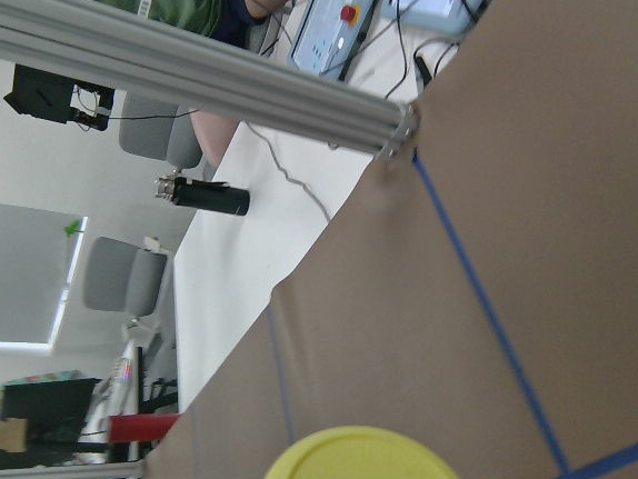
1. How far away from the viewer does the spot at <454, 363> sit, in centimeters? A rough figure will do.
It's roughly 50 centimeters from the lens.
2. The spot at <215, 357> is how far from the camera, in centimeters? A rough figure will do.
It's about 134 centimeters away.
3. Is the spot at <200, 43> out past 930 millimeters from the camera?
no
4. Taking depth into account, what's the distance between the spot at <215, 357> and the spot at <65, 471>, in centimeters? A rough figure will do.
roughly 45 centimeters
